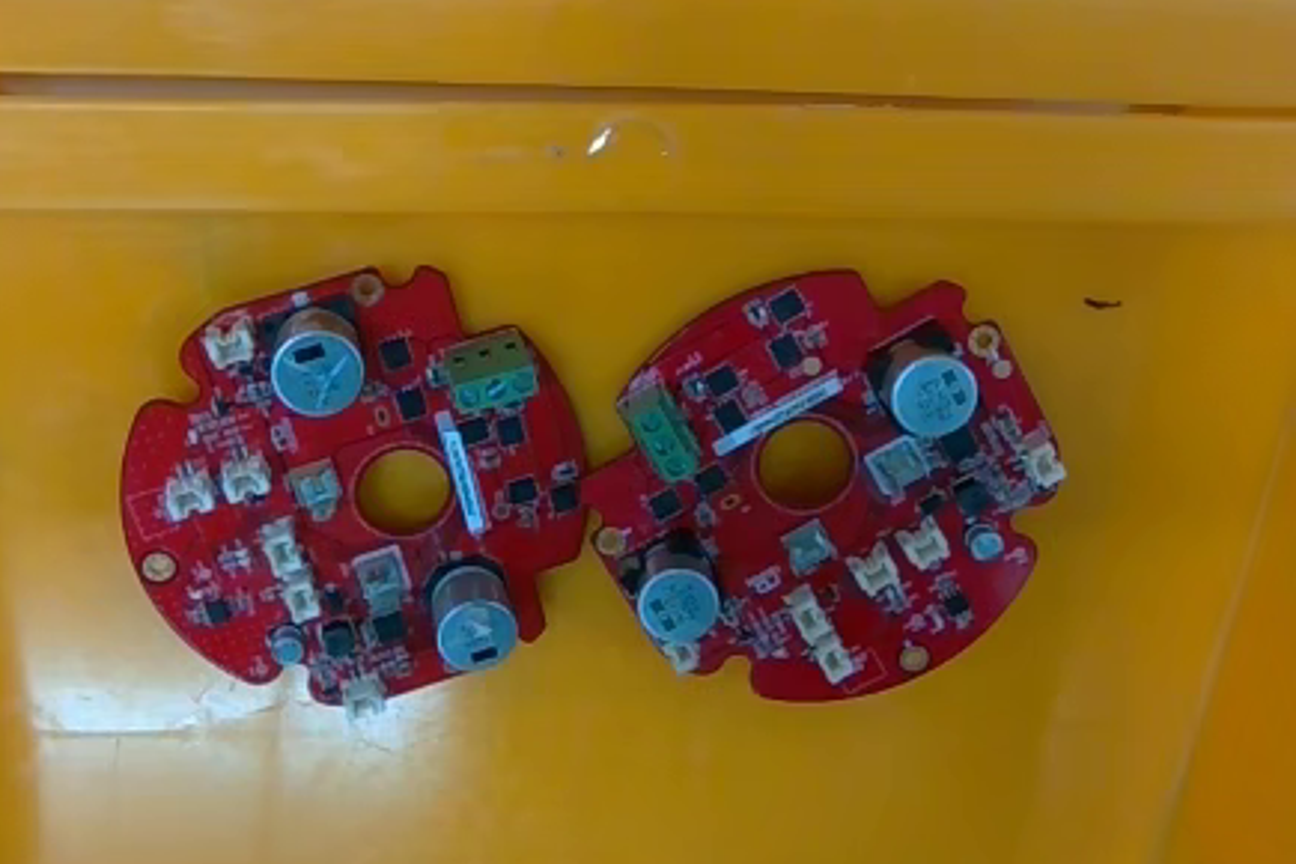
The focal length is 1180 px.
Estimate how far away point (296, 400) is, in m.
0.207
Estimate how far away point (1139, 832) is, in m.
0.295
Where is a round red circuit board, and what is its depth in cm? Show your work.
Position in the image: (939, 430)
Opposite edges: (620, 589), (1025, 386)
Apparent size = √((1025 − 620)² + (589 − 386)²) = 453 px
Real size ≈ 9.0 cm
Depth = focal length × real size / apparent size = 1180 × 9.0 / 453 = 23.4 cm
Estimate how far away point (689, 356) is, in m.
0.232
